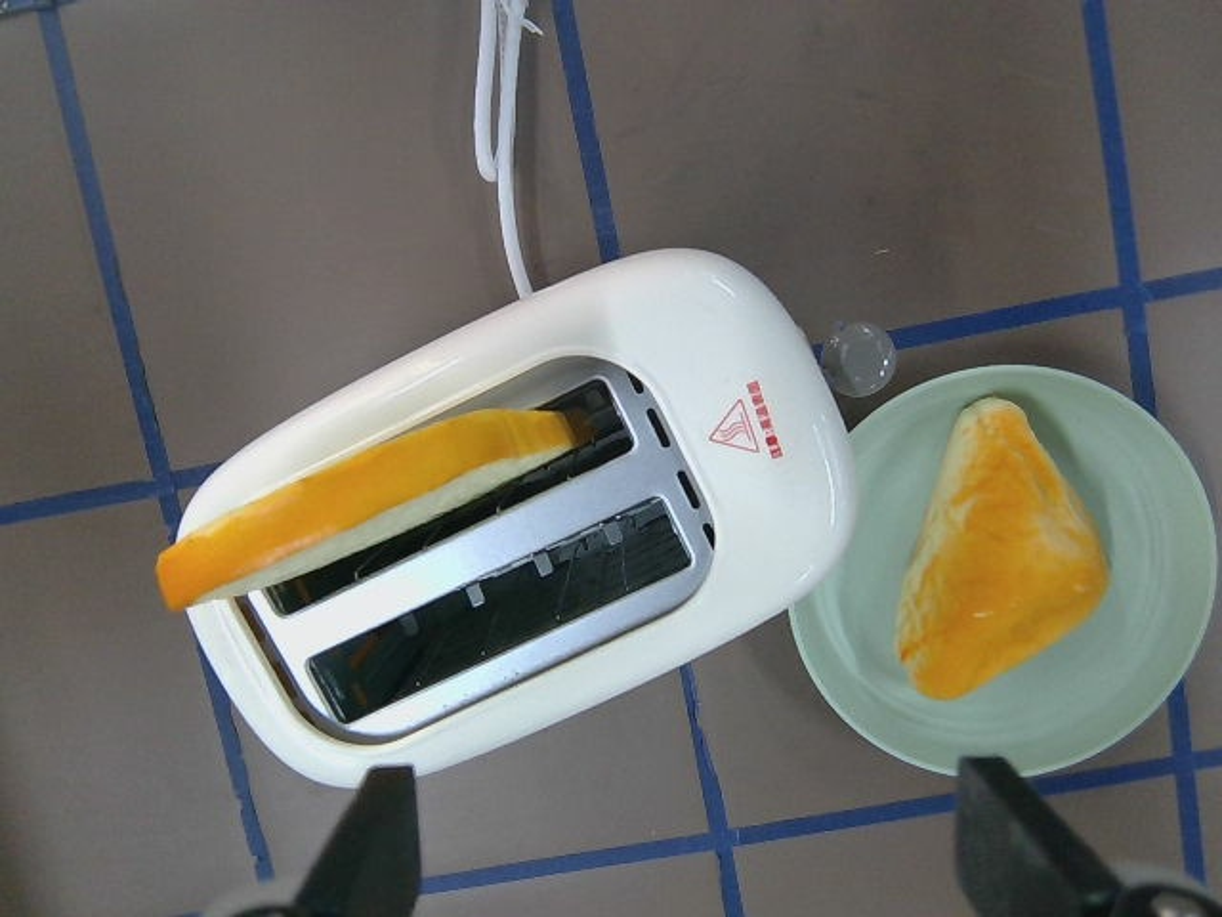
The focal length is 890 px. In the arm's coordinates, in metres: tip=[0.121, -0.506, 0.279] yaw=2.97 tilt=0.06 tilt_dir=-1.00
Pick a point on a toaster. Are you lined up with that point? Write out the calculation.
Toaster: at (617, 562)
Where the gripper would land: (669, 613)
Error right in the image ≈ -0.017 m
Error up in the image ≈ 0.014 m
Image right, in the arm's axes = (cos(yaw), sin(yaw)) = (cos(2.97), sin(2.97)) = (-0.985, 0.171)
Image up, in the arm's axes = (-sin(yaw), cos(yaw)) = (-0.171, -0.985)
Move = error right · image right + error up · image up = -0.017 · (-0.985, 0.171) + 0.014 · (-0.171, -0.985) = (0.014, -0.017) m
New position = tip + move = (0.121, -0.506) + (0.014, -0.017) = (0.135, -0.523) m
Length of the move = √(0.014² + (-0.017)²) = 0.022 m
Lined up (within 0.02 m)? 0.022 ≥ 0.02, so no
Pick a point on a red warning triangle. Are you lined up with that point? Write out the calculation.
Red warning triangle: at (736, 430)
Where the gripper would land: (669, 613)
Error right in the image ≈ 0.021 m
Error up in the image ≈ 0.059 m
Image right, in the arm's axes = (cos(yaw), sin(yaw)) = (cos(2.97), sin(2.97)) = (-0.985, 0.171)
Image up, in the arm's axes = (-sin(yaw), cos(yaw)) = (-0.171, -0.985)
Move = error right · image right + error up · image up = 0.021 · (-0.985, 0.171) + 0.059 · (-0.171, -0.985) = (-0.031, -0.055) m
New position = tip + move = (0.121, -0.506) + (-0.031, -0.055) = (0.090, -0.561) m
Length of the move = √((-0.031)² + (-0.055)²) = 0.063 m
Lined up (within 0.02 m)? 0.063 ≥ 0.02, so no
